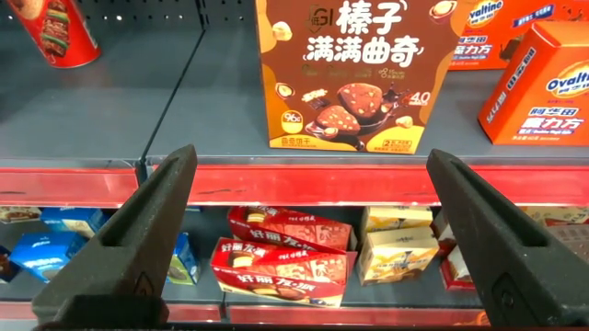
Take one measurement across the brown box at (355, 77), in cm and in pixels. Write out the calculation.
Real span ≈ 13.1 cm
Edge pixels: (261, 77), (444, 77)
Apparent span = 444 - 261 = 183 px
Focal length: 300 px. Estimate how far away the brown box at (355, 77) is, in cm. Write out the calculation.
Depth = focal length × real span / apparent span = 300 × 13.1 / 183 = 21.5 cm
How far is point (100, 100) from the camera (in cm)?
35.4
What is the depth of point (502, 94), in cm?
26.6
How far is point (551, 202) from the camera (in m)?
0.283
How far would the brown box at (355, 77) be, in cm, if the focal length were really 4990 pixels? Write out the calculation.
Depth = focal length × real span / apparent span = 4990 × 13.1 / 183 = 357.2 cm
